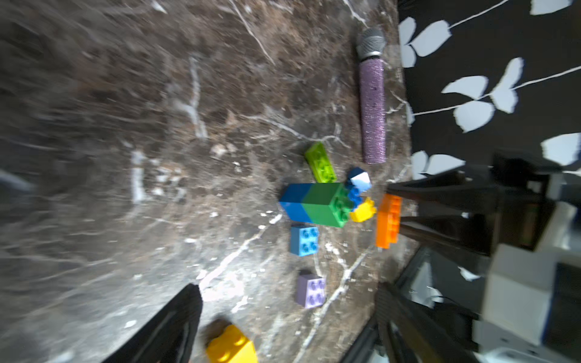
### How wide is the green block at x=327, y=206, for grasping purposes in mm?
53 mm

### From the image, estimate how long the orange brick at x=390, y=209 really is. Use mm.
48 mm

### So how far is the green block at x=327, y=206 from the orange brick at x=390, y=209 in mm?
55 mm

